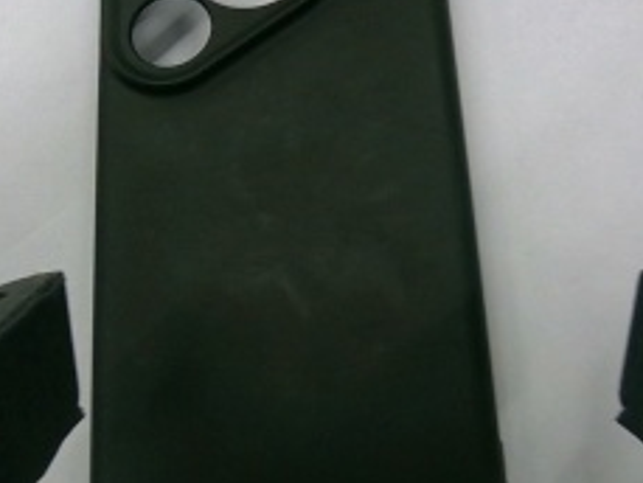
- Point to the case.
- (296, 285)
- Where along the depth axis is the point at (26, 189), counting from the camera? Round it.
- About 6in
